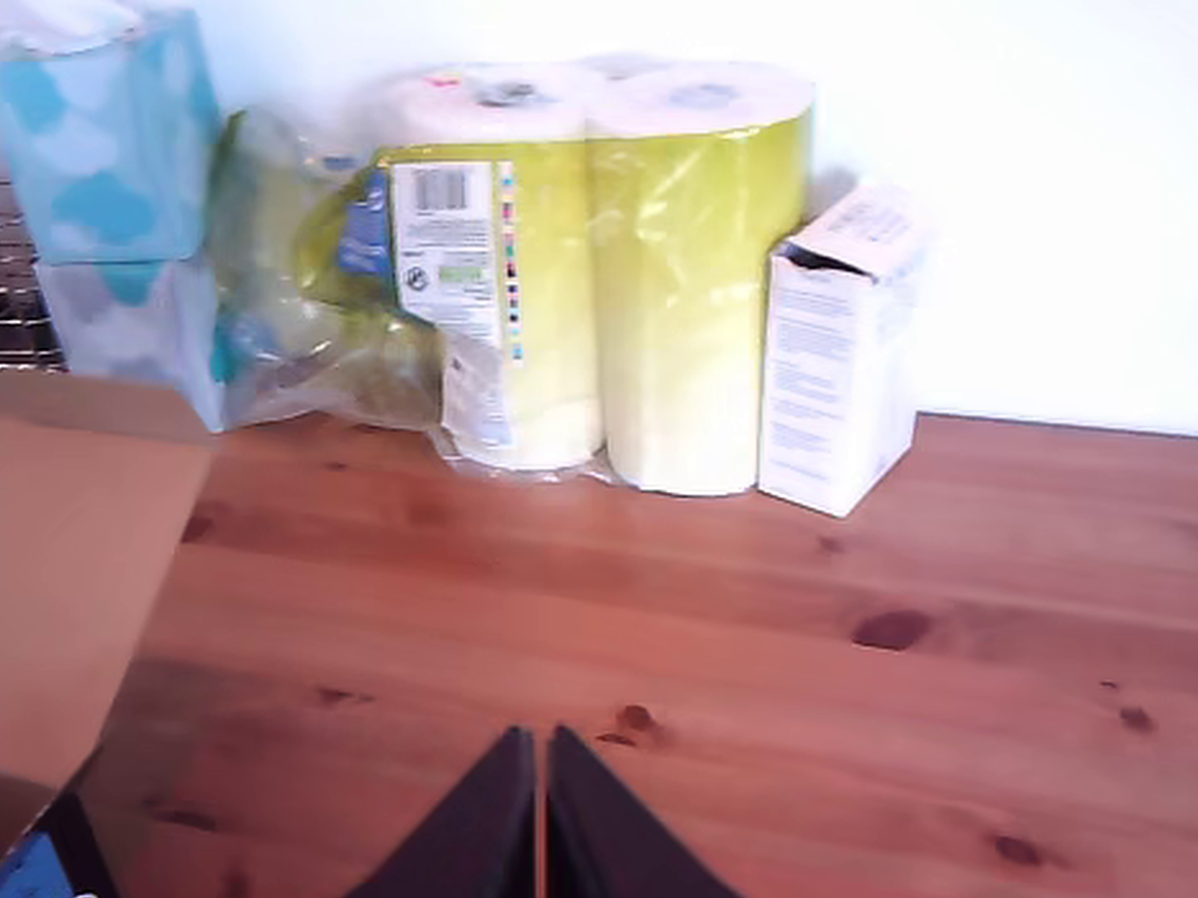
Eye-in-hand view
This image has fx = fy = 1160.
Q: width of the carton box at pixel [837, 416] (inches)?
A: 3.0 in or so.
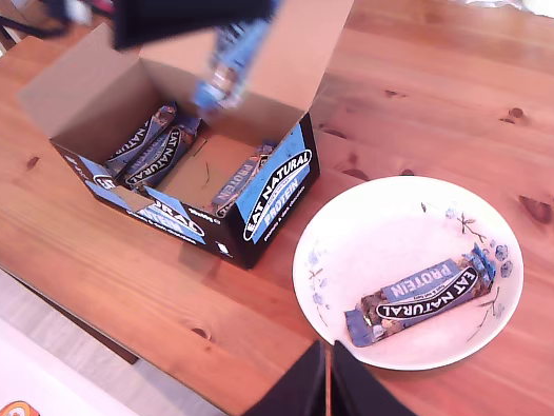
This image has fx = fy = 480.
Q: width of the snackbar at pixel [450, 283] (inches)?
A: 1.5 in or so.
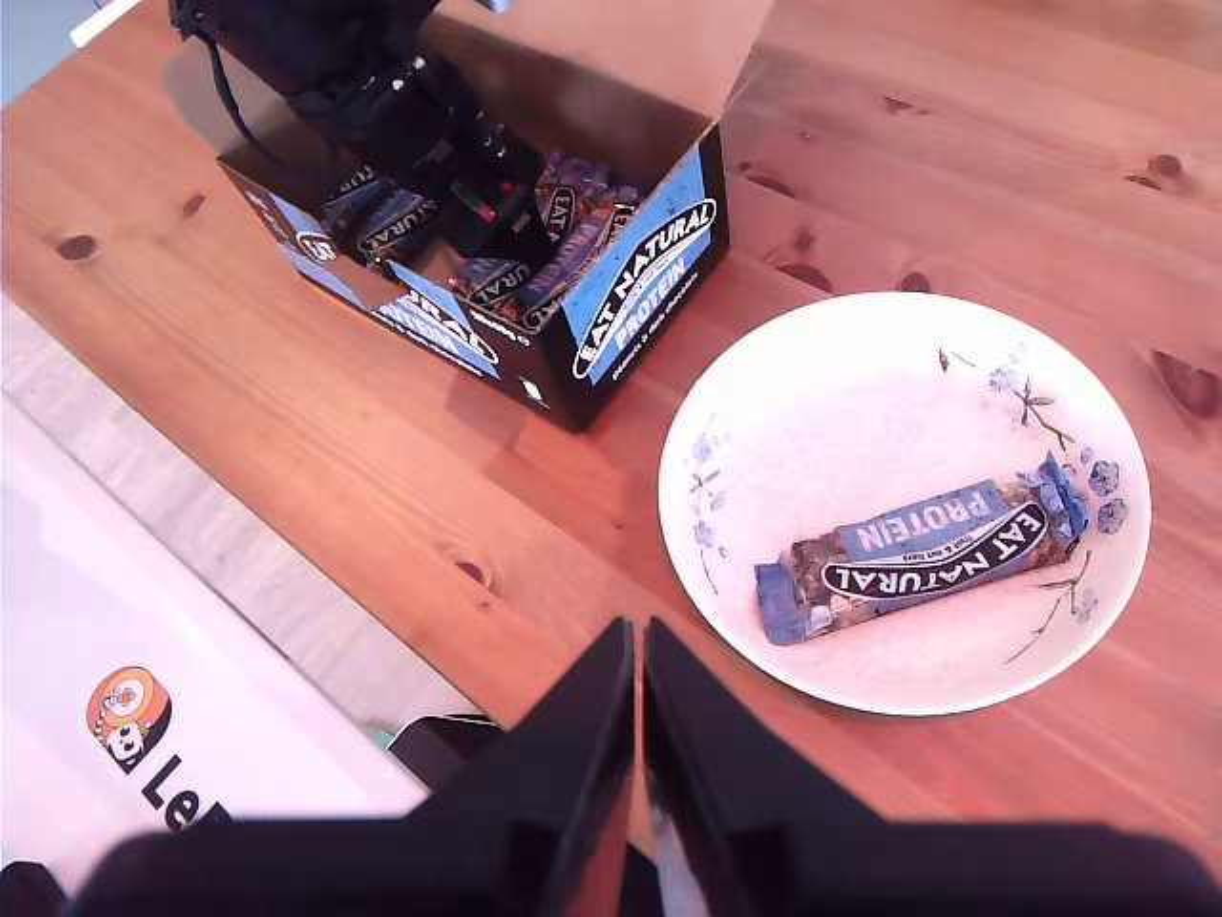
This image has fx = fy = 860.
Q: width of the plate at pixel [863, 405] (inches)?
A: 7.5 in or so.
